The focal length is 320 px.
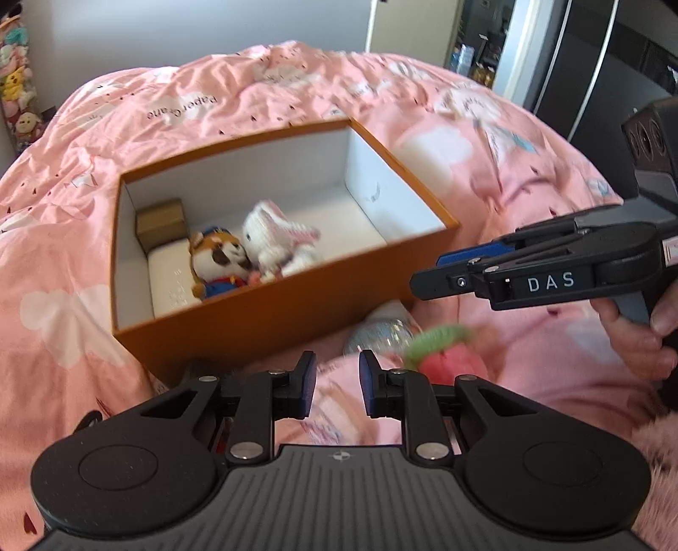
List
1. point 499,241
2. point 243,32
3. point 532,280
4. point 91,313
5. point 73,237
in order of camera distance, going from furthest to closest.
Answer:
point 243,32 > point 73,237 > point 91,313 > point 499,241 > point 532,280

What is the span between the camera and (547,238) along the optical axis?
0.580 ft

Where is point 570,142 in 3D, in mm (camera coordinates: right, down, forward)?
(1472, -902, 1475)

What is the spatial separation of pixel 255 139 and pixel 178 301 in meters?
0.20

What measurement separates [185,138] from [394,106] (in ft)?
1.41

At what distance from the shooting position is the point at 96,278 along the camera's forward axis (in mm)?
271

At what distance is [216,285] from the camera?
0.947 ft

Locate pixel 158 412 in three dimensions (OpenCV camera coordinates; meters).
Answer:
(-0.051, 0.036, 0.072)

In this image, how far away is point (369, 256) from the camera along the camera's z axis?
244mm

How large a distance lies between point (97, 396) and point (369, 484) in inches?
10.62

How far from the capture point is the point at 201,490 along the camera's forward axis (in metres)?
0.04

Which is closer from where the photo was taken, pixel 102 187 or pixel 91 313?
pixel 91 313

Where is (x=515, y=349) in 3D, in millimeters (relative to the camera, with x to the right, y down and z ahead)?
(159, 61, 252)

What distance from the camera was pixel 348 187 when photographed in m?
0.45

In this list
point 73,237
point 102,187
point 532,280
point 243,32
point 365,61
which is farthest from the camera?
point 243,32

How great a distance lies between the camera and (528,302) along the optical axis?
11.4 centimetres

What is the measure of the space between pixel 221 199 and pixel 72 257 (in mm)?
214

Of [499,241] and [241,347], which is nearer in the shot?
[499,241]

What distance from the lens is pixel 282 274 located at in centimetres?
27.7

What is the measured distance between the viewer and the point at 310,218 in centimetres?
41.7

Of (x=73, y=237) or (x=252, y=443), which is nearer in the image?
(x=252, y=443)

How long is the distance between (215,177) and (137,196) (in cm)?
10.1

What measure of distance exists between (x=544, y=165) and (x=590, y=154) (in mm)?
1727
